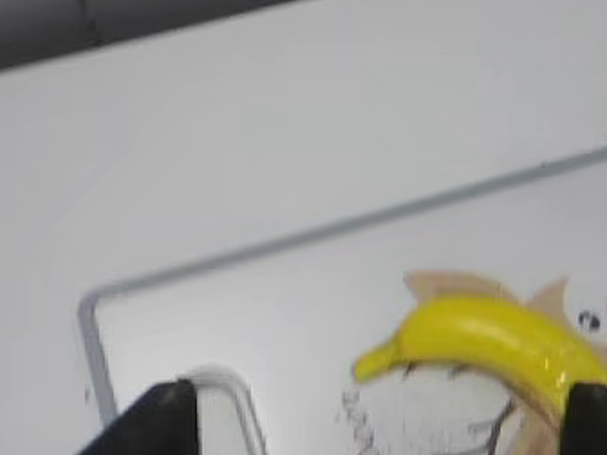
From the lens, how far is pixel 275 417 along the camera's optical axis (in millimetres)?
415

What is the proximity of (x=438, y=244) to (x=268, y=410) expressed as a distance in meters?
0.118

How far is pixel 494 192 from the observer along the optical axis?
0.460 metres

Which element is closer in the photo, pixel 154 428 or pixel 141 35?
pixel 154 428

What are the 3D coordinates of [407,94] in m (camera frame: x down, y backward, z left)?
(-0.073, -0.485, -0.057)

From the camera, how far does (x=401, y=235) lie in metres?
0.450

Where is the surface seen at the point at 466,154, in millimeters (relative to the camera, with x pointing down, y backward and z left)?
(-39, -471, -88)

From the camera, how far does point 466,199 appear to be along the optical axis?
458 mm

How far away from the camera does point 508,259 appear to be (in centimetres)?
44.5

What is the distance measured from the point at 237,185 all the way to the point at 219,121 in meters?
0.039

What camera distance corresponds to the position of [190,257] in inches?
17.61

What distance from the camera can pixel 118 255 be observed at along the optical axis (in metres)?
0.448

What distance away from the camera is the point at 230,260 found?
0.443 meters

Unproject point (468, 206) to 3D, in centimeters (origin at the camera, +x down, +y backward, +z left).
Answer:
(-1.1, -45.7, -8.6)

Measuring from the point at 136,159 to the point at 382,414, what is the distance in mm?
182

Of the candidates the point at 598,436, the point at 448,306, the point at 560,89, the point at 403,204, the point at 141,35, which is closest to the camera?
the point at 598,436

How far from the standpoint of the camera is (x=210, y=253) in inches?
17.65

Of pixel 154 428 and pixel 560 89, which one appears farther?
pixel 560 89

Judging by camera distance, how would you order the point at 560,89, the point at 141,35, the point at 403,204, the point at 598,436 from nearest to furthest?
the point at 598,436 < the point at 403,204 < the point at 560,89 < the point at 141,35

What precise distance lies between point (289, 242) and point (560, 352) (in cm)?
14.2

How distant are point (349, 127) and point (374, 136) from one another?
1.5 cm

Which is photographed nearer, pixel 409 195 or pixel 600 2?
pixel 409 195

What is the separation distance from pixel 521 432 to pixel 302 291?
0.124m
